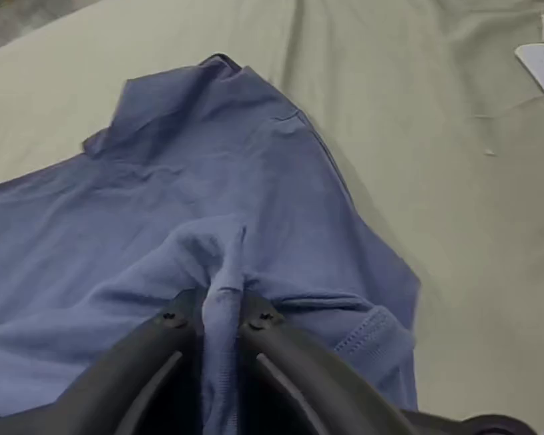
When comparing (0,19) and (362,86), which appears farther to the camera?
(0,19)

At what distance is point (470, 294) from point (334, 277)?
0.254 feet

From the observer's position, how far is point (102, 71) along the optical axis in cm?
47.6

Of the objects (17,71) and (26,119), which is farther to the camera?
(17,71)

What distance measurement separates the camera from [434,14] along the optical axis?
36.1 cm

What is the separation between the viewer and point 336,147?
282 mm

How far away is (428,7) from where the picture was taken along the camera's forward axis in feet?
1.221

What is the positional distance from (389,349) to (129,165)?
251mm

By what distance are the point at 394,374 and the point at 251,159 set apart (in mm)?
182

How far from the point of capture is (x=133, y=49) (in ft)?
1.640

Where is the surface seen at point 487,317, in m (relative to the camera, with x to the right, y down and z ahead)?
(0.116, 0.058, 0.184)

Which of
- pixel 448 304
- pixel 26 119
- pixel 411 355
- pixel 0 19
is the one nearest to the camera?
pixel 411 355

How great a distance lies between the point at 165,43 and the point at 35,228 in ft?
1.072

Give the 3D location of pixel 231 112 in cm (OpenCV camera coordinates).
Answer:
(-3.4, -9.0, 31.6)

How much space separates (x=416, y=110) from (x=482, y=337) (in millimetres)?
181

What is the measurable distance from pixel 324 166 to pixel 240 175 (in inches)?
2.38

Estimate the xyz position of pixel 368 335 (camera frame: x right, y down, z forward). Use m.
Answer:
(0.039, 0.048, 0.148)

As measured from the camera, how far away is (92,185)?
305 millimetres

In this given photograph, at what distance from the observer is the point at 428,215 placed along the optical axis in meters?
0.230

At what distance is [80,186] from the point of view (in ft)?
1.015

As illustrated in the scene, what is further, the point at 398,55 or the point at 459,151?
the point at 398,55

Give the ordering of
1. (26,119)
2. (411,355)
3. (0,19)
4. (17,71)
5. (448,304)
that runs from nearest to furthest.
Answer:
(411,355) → (448,304) → (26,119) → (17,71) → (0,19)

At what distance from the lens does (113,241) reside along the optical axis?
269mm
